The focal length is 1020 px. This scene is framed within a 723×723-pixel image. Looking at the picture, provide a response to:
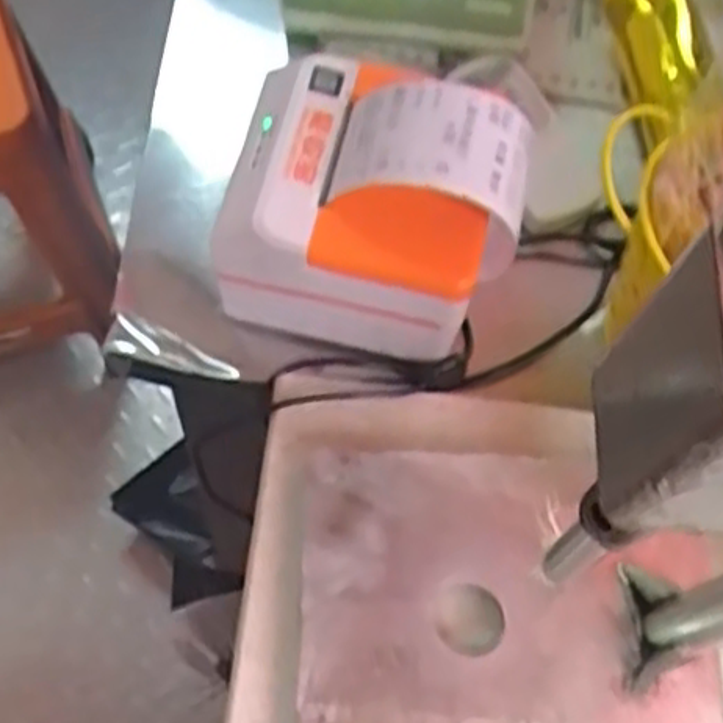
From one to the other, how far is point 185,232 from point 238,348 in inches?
3.41

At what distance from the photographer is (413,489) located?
459 millimetres

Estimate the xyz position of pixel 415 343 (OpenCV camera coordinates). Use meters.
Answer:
(0.026, -0.009, 0.487)

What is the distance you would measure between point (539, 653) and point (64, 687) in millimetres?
872

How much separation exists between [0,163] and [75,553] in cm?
47.8

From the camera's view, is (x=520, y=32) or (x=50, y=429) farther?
(x=50, y=429)

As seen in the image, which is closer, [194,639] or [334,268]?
[334,268]

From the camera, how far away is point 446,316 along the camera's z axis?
46.1 cm

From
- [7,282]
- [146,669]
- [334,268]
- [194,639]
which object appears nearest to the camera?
[334,268]

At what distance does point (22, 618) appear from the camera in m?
1.214

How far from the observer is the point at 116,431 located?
1.276 metres

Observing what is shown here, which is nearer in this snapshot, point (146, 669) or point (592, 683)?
point (592, 683)

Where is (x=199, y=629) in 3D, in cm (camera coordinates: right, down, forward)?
(-10.1, 16.7, 63.3)

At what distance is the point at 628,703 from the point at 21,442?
1.018m

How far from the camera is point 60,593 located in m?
1.217

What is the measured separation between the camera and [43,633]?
1.209 meters

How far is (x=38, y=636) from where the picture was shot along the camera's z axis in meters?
1.207

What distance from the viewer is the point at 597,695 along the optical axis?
44.5 centimetres

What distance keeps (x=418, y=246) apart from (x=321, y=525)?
0.422 feet

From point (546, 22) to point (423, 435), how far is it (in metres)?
0.276

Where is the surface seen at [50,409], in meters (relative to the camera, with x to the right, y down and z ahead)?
(-0.402, 0.062, 1.302)

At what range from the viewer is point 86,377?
4.248 ft

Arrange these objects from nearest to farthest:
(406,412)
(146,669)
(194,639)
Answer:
(406,412)
(194,639)
(146,669)
